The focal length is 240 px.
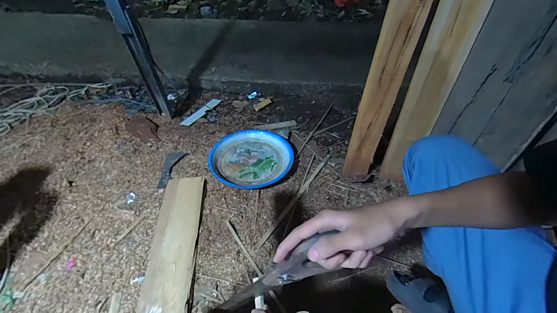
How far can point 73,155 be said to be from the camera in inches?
47.59

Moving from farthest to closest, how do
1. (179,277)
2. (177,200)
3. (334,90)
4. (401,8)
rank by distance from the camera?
(334,90)
(401,8)
(177,200)
(179,277)

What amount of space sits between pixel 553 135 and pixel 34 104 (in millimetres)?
2720

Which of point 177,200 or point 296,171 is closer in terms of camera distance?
point 177,200

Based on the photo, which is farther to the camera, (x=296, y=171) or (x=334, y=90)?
(x=334, y=90)

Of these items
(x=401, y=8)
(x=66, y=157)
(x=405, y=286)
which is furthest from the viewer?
(x=66, y=157)

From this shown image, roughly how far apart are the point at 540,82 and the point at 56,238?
1764 millimetres

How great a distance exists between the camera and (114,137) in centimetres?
127.3

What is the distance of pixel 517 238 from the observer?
37.1cm

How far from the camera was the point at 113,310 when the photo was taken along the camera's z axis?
0.40m

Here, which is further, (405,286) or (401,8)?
(401,8)

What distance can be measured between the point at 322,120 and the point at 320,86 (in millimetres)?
258

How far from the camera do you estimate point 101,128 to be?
1.33 m

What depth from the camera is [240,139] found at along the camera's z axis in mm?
1257

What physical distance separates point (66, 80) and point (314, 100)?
188.2 centimetres

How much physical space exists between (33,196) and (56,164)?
189 millimetres

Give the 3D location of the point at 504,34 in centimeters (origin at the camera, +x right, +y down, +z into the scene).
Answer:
(63.3, -34.2, 67.0)

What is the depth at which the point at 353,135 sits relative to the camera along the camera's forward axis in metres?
0.92

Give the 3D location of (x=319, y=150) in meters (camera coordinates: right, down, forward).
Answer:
(0.210, -0.029, 1.218)

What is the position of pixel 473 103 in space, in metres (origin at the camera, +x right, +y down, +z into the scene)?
(0.663, -0.179, 0.815)

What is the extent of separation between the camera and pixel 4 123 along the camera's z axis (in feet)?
4.66

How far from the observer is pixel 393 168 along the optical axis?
1022mm

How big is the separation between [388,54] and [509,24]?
12.23 inches
